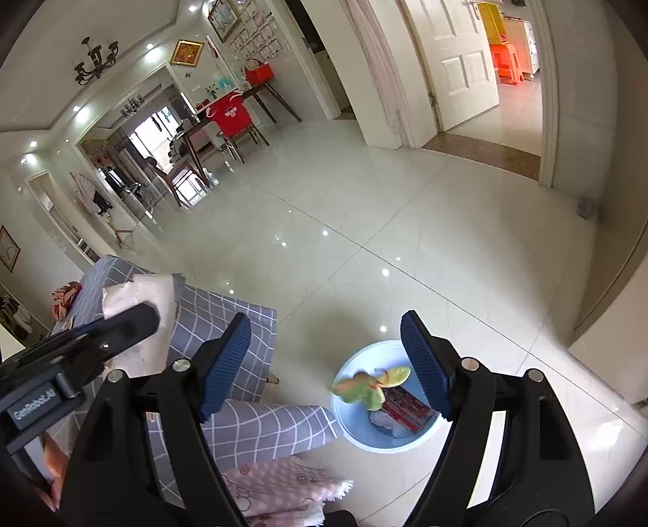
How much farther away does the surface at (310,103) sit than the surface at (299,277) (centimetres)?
136.9

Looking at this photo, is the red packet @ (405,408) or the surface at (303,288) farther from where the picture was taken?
surface at (303,288)

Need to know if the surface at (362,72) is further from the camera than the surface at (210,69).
nope

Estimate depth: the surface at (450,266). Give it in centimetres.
83.3

